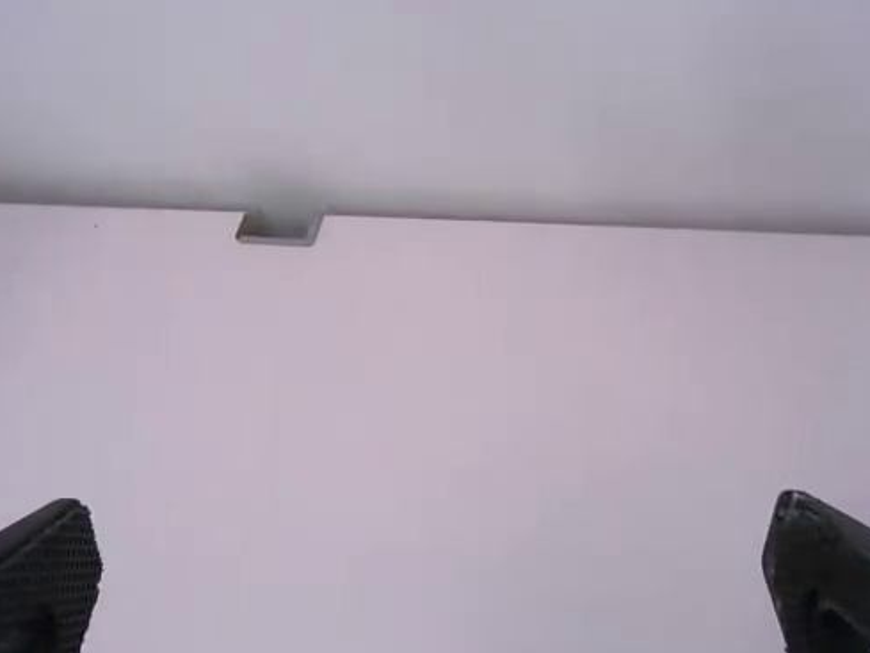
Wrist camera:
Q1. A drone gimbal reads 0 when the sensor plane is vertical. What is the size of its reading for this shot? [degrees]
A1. 56

